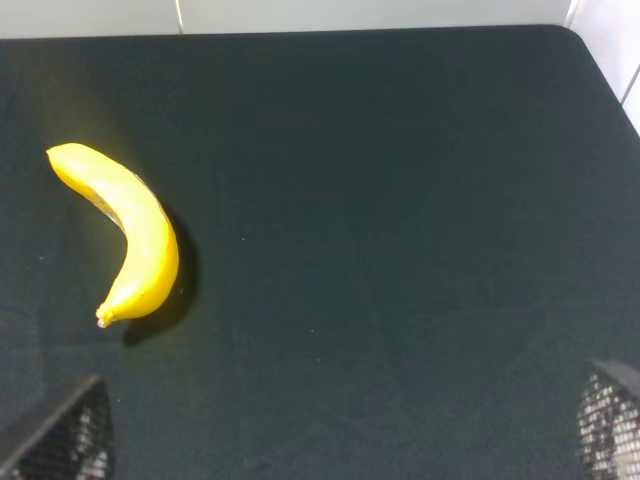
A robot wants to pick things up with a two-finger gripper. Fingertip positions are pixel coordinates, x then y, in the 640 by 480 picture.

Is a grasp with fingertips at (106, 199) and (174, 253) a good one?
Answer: No

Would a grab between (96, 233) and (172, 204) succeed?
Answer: Yes

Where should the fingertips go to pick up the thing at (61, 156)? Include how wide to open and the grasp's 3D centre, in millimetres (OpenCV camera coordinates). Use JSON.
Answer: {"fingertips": [[98, 236], [177, 211]], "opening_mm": 58, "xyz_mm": [-134, -13, 449]}

